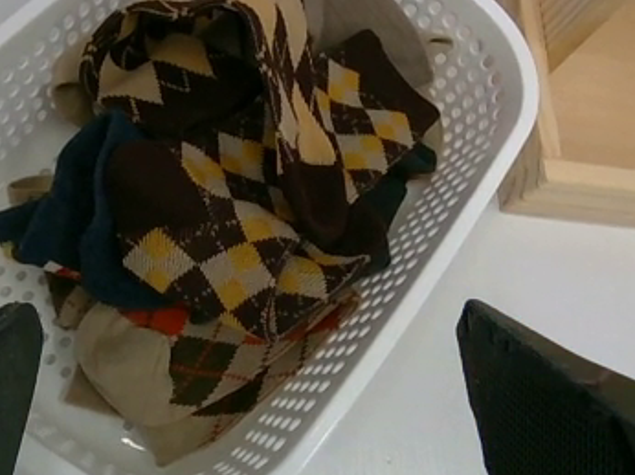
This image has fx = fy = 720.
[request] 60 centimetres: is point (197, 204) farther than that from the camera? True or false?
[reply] False
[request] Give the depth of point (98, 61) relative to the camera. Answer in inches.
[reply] Depth: 14.0 inches.
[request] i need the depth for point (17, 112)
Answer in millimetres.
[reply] 370 millimetres from the camera.
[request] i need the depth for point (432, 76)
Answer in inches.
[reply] The camera is 17.1 inches from point (432, 76).
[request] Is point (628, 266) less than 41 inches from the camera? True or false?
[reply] True
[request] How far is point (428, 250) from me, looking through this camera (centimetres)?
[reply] It's 36.8 centimetres away.
